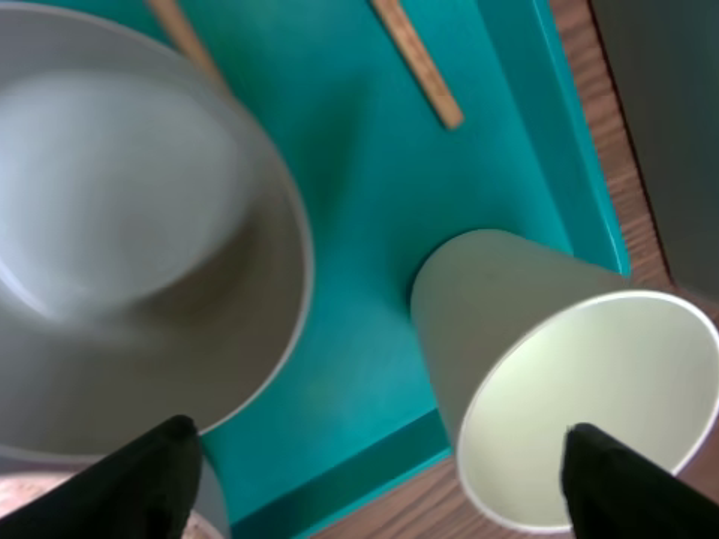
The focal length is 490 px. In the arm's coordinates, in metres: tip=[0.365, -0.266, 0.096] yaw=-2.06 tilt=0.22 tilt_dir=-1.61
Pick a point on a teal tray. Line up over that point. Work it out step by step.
Teal tray: at (406, 184)
Spot straight below the gripper: (330, 268)
Offset right in the picture: about 0.029 m
Offset up in the picture: about 0.031 m
Picture right, in the arm's axes = (cos(yaw), sin(yaw)) = (cos(-2.06), sin(-2.06)) = (-0.470, -0.883)
Picture up, in the arm's axes = (-sin(yaw), cos(yaw)) = (0.883, -0.470)
Move = offset right * picture right + offset up * picture up = 0.029 * (-0.470, -0.883) + 0.031 * (0.883, -0.470) = (0.014, -0.040) m
New position = tip + move = (0.365, -0.266) + (0.014, -0.040) = (0.379, -0.306) m
Length of the move = sqrt(0.014^2 + (-0.040)^2) = 0.042 m
Lined up to begin with (within 0.02 m)? 0.042 >= 0.02, so no
